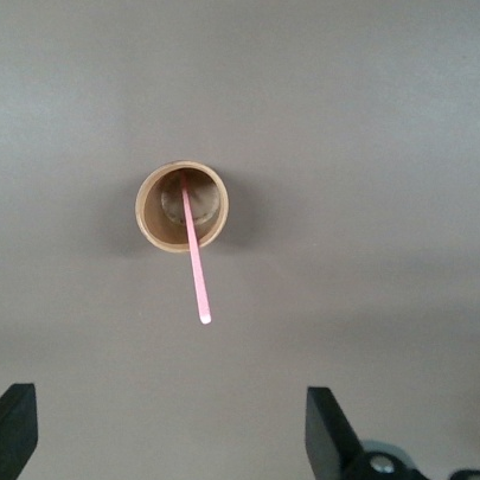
The forward offset of the pale pink chopstick at pixel (204, 307) from the gripper's fingertips along the tool axis is 177 mm.
The sideways and vertical offset from the gripper's axis to the brown cup at pixel (209, 206) is 18 mm right and 44 mm up.
The approach depth from the fingertips to the brown cup at pixel (209, 206) is about 361 mm.
The left-right offset of the pale pink chopstick at pixel (204, 307) with respect to the end effector is 12 mm right.
